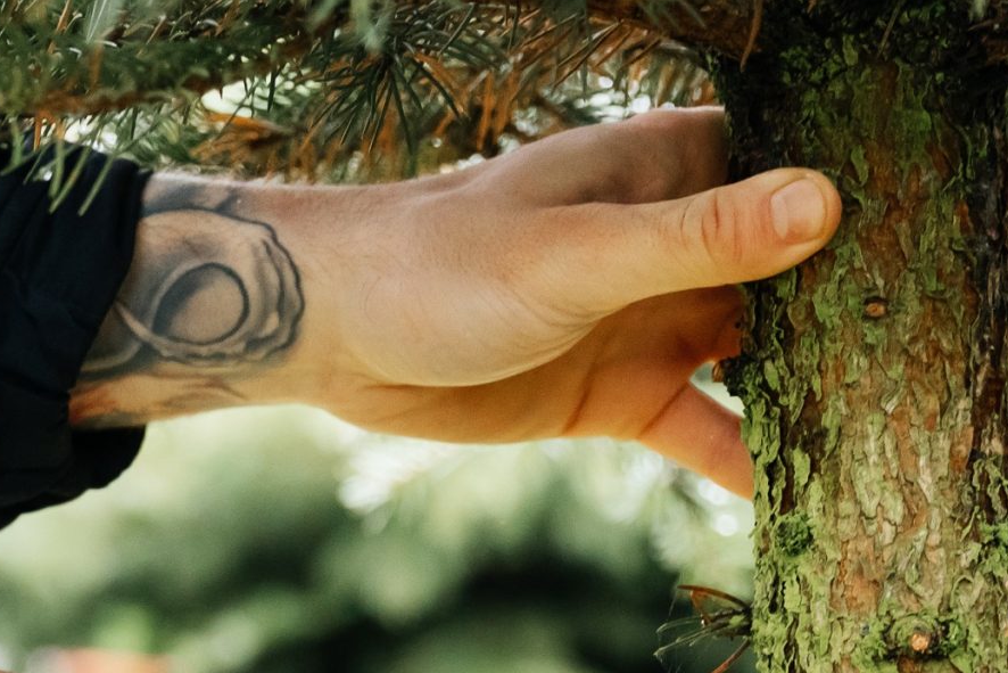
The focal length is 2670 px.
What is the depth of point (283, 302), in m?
0.79
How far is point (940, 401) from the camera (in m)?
0.67
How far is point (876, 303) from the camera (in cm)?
67.3
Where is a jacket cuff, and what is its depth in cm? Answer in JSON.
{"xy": [38, 333], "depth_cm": 76.5}
